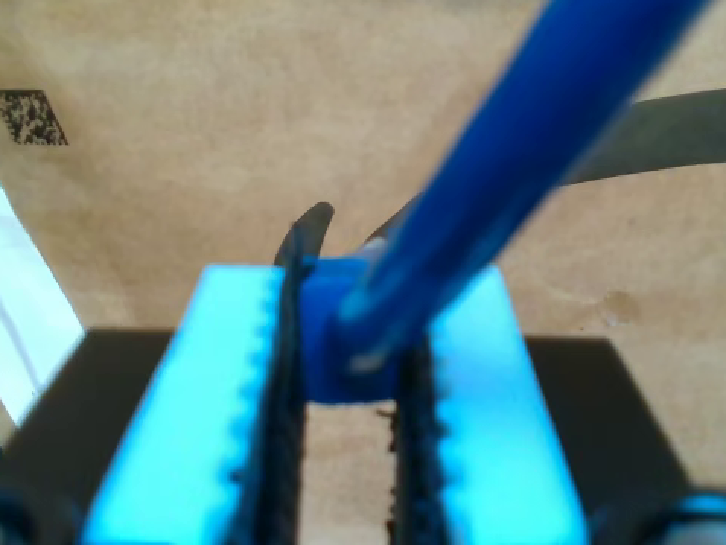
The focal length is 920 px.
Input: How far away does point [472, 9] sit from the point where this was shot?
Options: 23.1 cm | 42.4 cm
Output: 23.1 cm
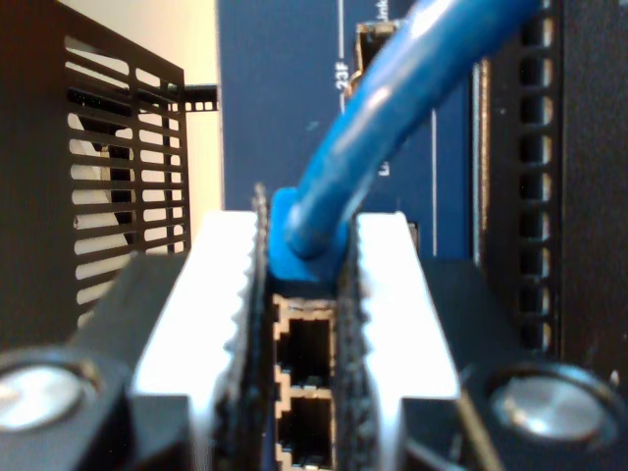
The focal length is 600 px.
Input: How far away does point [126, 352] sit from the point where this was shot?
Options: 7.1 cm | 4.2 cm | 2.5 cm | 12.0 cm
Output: 7.1 cm
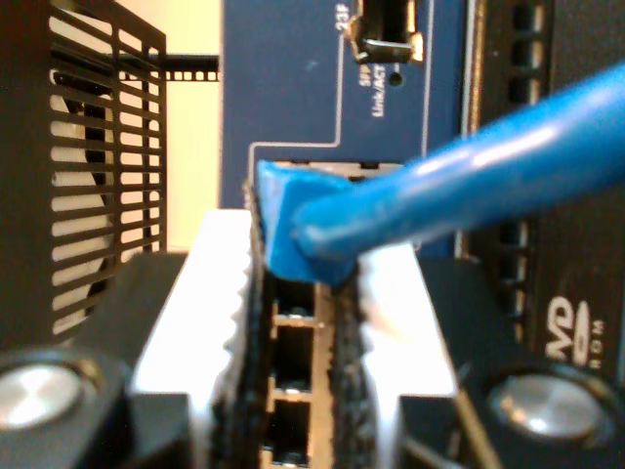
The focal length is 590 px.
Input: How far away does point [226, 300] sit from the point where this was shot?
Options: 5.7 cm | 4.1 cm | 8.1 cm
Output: 8.1 cm
